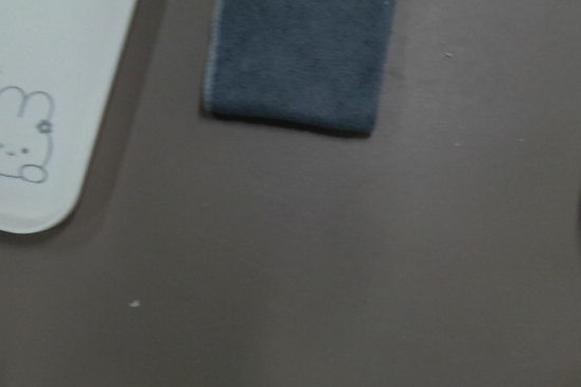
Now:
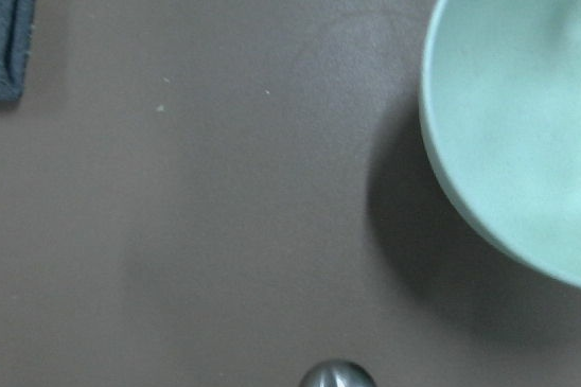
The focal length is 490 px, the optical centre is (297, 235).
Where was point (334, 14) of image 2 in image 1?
[560, 96]
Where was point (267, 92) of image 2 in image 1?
[519, 140]
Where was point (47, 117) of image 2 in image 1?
[385, 143]
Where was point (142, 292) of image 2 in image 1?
[442, 254]
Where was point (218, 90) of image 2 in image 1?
[490, 136]
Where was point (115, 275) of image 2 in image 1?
[426, 243]
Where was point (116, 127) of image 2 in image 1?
[427, 153]
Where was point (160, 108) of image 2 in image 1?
[455, 144]
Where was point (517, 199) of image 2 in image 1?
out of view
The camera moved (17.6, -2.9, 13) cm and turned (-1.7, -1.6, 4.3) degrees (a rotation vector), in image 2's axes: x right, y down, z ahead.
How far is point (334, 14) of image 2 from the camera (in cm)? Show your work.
In image 1: (560, 96)
Lens distortion: small
Corrected for the turn = (560, 96) rotated by (1.7, 1.6, -4.3) degrees = (568, 57)
Disparity in x = 568 - 334 = 234 px
Pixels from centre = 568 - 297 = 271 px
Depth = (focal length * move right - pixels from centre * move ahead) / disparity = (490 * 17.6 - 271 * 13) / 234 = (8624 - 3523) / 234 = 5101 / 234 = 21.8 cm
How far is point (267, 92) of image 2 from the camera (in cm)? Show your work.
In image 1: (519, 140)
Lens distortion: small
Corrected for the turn = (519, 140) rotated by (1.7, 1.6, -4.3) degrees = (529, 106)
Disparity in x = 529 - 267 = 262 px
Pixels from centre = 529 - 297 = 232 px
Depth = (focal length * move right - pixels from centre * move ahead) / disparity = (490 * 17.6 - 232 * 13) / 262 = (8624 - 3016) / 262 = 5608 / 262 = 21.4 cm
